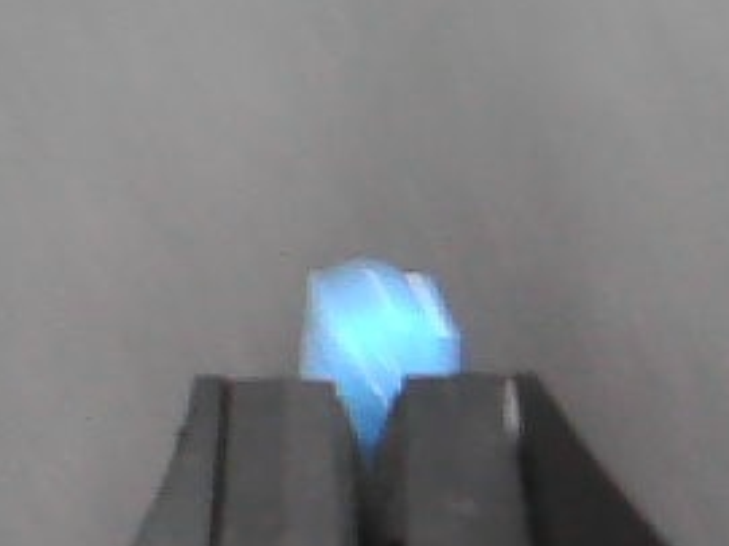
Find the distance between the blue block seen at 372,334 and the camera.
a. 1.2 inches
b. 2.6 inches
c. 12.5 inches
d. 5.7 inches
d

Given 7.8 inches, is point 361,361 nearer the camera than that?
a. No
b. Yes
b

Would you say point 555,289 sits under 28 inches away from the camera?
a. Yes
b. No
a

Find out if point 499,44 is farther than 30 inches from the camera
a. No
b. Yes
a

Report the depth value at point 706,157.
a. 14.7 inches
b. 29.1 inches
a

